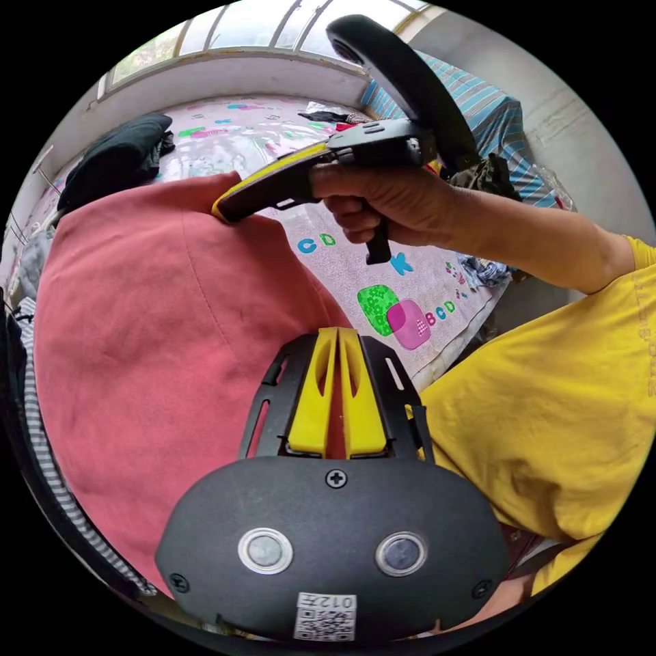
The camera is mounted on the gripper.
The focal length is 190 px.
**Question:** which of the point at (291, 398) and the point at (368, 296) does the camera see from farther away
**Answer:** point at (368, 296)

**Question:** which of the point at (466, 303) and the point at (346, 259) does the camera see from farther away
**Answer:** point at (466, 303)

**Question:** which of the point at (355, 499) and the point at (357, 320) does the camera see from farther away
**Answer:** point at (357, 320)

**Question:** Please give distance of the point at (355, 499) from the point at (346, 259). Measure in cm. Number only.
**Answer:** 48.6

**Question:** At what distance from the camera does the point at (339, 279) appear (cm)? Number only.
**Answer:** 43.2

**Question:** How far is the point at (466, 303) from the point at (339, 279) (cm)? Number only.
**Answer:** 55.0

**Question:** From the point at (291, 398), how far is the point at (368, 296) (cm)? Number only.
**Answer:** 41.8

